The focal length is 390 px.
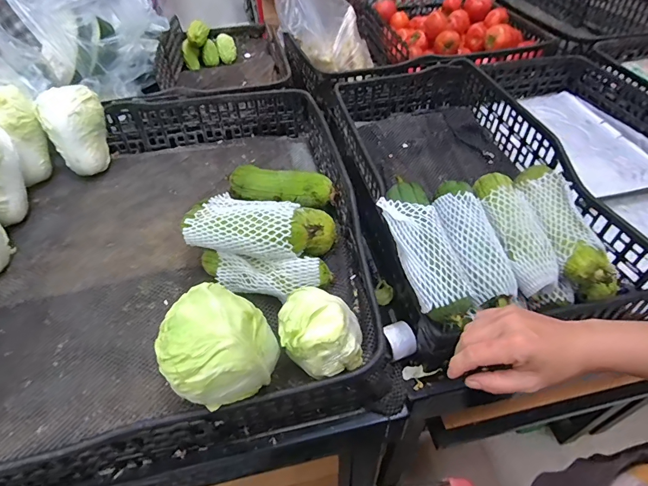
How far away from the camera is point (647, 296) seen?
1.795 feet

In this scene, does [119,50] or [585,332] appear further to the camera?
[119,50]

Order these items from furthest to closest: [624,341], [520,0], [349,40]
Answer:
[520,0], [349,40], [624,341]

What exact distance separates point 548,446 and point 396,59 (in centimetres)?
124.6

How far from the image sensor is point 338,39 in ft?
3.29

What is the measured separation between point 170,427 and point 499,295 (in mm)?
441

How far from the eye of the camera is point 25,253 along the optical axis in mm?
666

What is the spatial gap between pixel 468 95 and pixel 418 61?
6.00 inches

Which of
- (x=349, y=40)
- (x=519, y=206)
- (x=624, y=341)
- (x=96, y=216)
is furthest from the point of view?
(x=349, y=40)

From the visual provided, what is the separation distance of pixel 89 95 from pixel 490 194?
0.77 m

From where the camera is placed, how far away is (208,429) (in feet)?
1.57

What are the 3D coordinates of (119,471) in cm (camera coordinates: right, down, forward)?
(-26.9, 30.1, 51.0)

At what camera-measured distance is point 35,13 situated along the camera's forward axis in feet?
2.73

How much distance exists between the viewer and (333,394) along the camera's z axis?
50.4 centimetres

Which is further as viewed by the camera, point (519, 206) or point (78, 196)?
point (78, 196)

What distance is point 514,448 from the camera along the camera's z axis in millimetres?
1190

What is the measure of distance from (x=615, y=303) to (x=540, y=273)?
118 millimetres

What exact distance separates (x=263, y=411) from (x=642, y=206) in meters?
0.81

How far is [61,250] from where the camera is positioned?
66.8 cm

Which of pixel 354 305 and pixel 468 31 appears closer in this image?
pixel 354 305

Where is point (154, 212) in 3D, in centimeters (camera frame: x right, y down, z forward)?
(-31.9, -5.7, 73.1)

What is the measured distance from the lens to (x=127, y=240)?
681mm

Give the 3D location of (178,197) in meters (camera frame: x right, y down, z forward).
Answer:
(-0.286, -0.089, 0.762)
